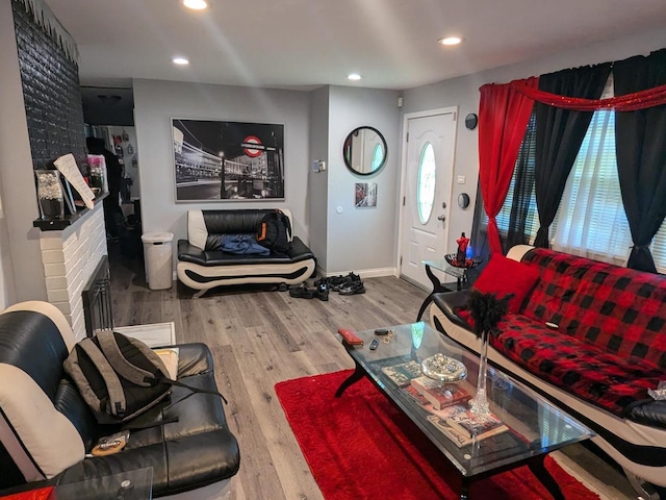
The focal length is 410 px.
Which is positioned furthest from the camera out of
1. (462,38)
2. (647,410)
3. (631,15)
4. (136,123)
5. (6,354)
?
(136,123)

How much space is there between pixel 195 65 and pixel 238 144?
1413 millimetres

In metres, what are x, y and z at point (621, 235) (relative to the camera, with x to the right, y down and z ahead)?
(2.00, -0.10, 2.86)

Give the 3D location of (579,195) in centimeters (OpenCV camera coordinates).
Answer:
(185, -41, 311)

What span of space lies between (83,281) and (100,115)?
5906 millimetres

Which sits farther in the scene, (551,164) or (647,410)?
(551,164)

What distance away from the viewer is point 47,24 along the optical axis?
245cm

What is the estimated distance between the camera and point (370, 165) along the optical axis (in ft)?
17.2

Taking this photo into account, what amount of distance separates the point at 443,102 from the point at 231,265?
2.94 m

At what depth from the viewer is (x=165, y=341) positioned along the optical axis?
3463 mm

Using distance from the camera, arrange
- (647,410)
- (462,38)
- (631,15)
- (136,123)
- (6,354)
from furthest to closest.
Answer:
(136,123)
(462,38)
(631,15)
(647,410)
(6,354)

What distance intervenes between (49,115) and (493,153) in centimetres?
337

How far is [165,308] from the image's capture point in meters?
4.30

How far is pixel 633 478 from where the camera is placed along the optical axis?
201 centimetres

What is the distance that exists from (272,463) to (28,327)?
1325 mm

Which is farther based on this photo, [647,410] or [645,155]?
[645,155]

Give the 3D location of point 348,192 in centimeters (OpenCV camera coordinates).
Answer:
(19, -73, 520)

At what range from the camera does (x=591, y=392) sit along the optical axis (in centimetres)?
212

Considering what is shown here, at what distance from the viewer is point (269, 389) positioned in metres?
2.86

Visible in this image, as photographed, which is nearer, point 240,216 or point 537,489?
point 537,489

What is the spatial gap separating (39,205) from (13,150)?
0.28 meters

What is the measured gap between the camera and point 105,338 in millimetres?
1937

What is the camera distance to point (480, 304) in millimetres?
1946
